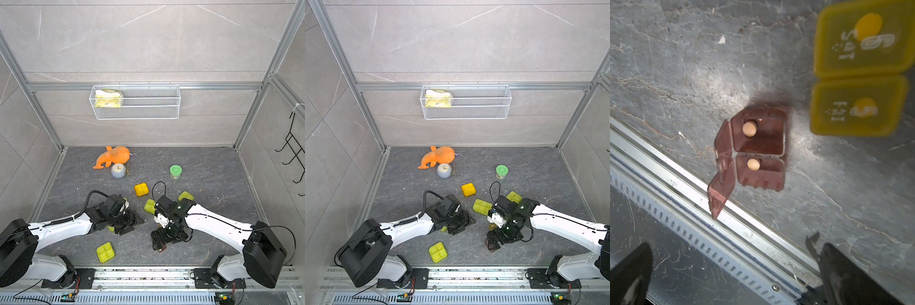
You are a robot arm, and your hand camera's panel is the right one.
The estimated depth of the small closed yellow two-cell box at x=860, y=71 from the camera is 8 cm.
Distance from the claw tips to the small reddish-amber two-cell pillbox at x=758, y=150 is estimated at 6 cm.
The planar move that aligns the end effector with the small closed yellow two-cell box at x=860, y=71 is 6 cm right and 8 cm up.
